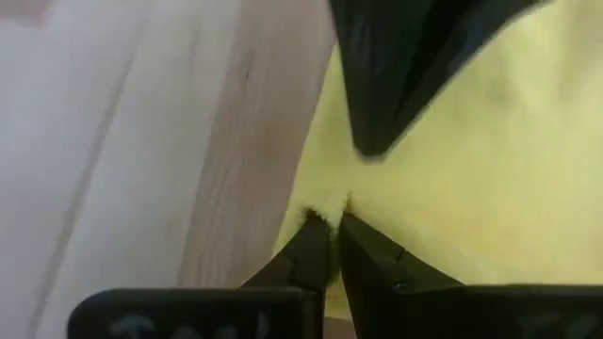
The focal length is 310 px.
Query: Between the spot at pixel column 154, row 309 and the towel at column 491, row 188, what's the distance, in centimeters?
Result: About 15.5 centimeters.
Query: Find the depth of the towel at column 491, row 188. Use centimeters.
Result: 14.6 centimeters.
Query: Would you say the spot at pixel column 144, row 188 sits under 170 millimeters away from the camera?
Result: yes
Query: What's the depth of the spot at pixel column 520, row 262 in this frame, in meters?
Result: Close to 0.136 meters.
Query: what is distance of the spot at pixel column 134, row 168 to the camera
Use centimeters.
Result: It's about 12.7 centimeters away.
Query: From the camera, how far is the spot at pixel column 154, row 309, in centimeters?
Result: Depth: 3.5 centimeters.
